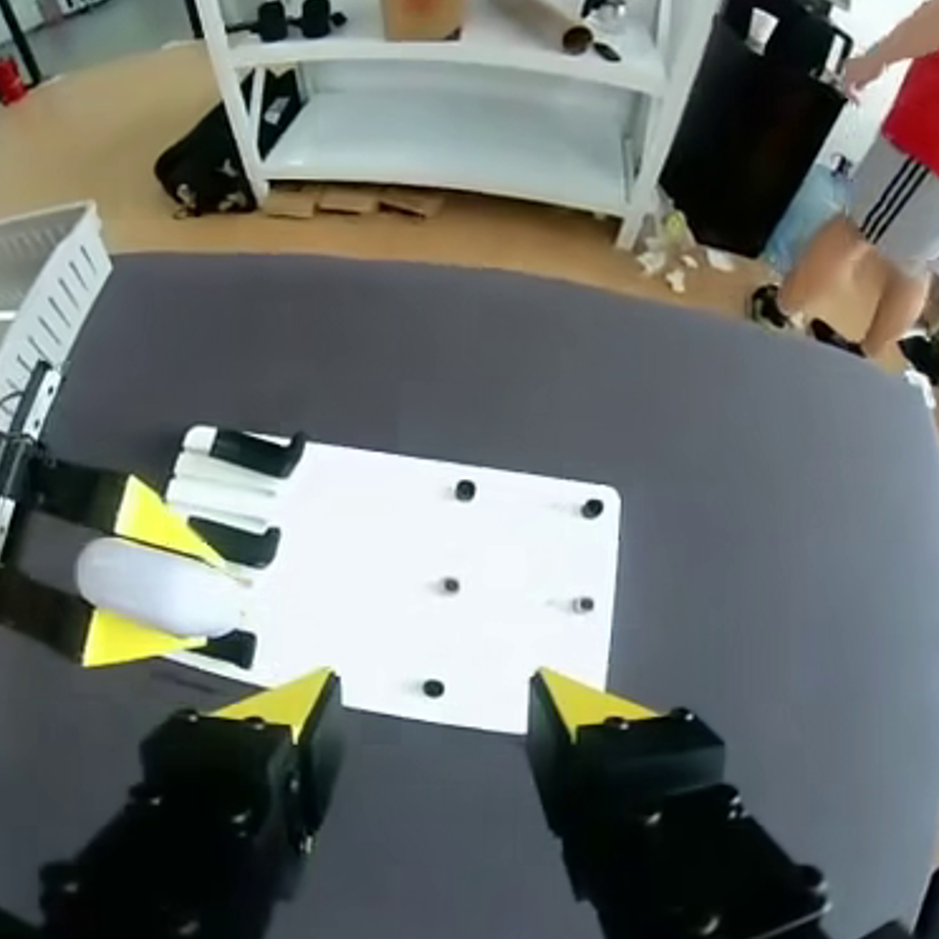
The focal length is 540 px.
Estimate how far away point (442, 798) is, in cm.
27.2
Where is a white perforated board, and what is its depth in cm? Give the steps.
Pixel: (349, 602)
Edge pixels: (369, 710), (406, 458)
Apparent size = sqrt((406 - 369)**2 + (710 - 458)**2) = 255 px
Physical size ~ 15.7 cm
Distance from the camera = focal length * physical size / apparent size = 540 * 15.7 / 255 = 33.2 cm
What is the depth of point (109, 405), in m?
0.360
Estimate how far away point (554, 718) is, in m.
0.093
